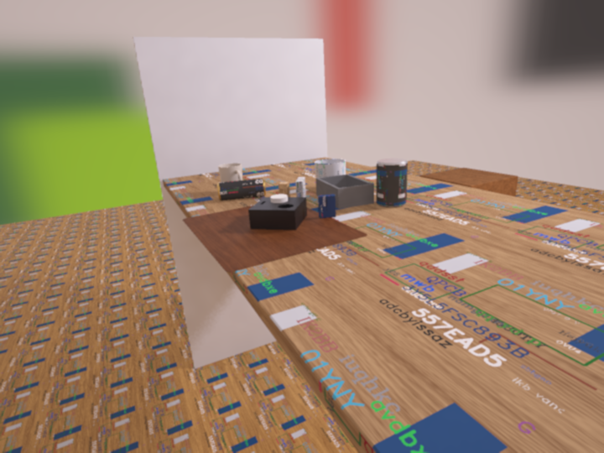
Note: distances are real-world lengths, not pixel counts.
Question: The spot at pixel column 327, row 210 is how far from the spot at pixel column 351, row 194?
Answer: about 10.5 cm

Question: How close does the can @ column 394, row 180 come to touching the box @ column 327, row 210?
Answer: about 12.8 cm

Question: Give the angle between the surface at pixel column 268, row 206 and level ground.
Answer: about 3 deg

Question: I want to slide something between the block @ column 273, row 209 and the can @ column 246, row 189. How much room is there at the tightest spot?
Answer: about 16.6 cm

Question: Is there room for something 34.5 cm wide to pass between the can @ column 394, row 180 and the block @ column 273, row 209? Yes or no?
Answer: no

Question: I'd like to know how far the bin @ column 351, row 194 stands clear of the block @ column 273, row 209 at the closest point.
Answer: about 8.8 cm

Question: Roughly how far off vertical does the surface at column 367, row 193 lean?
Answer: about 0 deg

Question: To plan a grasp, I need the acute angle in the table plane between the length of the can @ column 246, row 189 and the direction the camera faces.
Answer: about 81 deg

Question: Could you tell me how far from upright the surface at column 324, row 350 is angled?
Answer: about 90 deg

